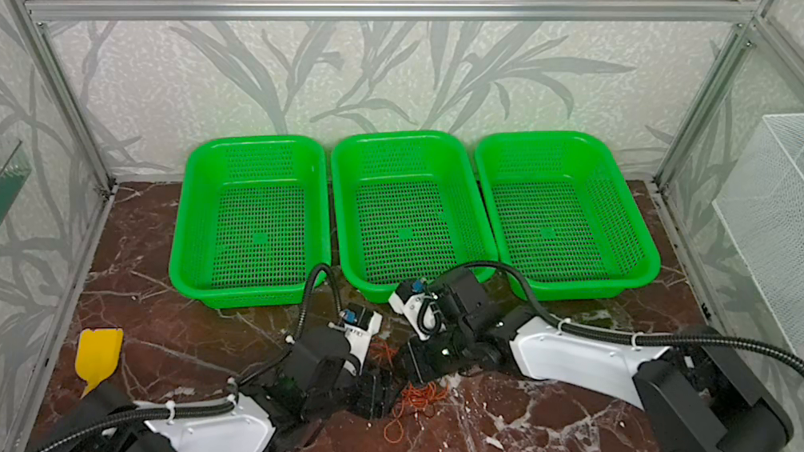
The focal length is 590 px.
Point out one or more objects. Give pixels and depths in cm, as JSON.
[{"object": "orange cable", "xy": [441, 410], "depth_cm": 92.0}]
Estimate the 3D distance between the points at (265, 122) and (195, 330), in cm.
42.7
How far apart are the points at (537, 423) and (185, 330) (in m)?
0.60
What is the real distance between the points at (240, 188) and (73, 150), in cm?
33.1
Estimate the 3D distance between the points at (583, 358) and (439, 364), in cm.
25.4
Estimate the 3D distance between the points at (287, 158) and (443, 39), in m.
0.39
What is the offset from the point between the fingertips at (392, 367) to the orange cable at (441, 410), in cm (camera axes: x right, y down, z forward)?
7.8, 6.9, 0.7
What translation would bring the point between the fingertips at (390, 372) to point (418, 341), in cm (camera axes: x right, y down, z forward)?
3.7, -5.7, -5.5
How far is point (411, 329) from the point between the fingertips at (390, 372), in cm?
8.9
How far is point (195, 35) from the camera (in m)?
1.02
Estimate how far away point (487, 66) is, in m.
1.09
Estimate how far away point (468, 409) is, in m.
0.92
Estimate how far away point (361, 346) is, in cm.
80.2
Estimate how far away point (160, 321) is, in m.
1.03
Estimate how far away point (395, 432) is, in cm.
89.4
